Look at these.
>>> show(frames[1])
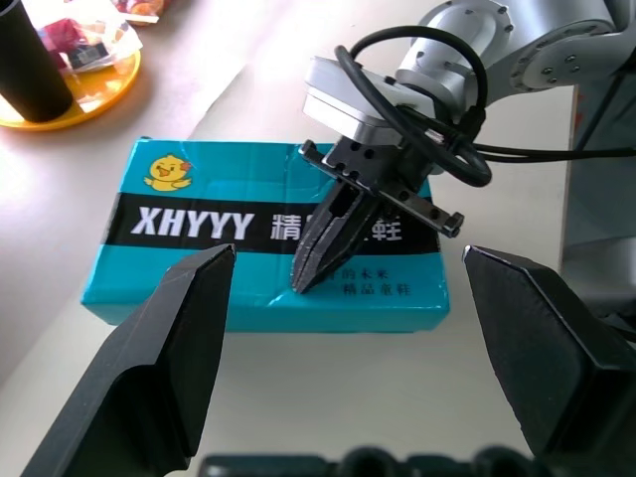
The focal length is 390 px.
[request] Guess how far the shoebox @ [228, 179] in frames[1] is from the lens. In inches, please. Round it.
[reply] 11 in
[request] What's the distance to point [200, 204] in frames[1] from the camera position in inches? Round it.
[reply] 10 in
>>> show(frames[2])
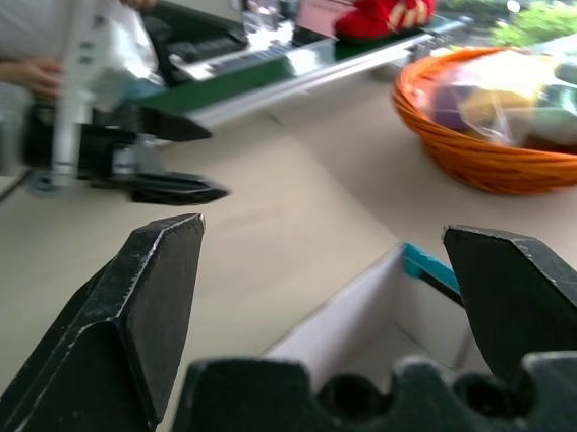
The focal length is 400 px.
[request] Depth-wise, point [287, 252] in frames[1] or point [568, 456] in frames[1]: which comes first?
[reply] point [568, 456] in frames[1]
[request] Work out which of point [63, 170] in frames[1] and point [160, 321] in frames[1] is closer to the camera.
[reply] point [160, 321] in frames[1]
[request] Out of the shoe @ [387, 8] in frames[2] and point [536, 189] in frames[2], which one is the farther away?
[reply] the shoe @ [387, 8] in frames[2]
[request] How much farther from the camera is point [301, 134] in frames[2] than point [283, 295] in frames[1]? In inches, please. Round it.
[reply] 11 in
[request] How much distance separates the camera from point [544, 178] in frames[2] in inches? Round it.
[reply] 14 in
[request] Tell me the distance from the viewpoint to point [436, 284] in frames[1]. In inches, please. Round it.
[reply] 10 in
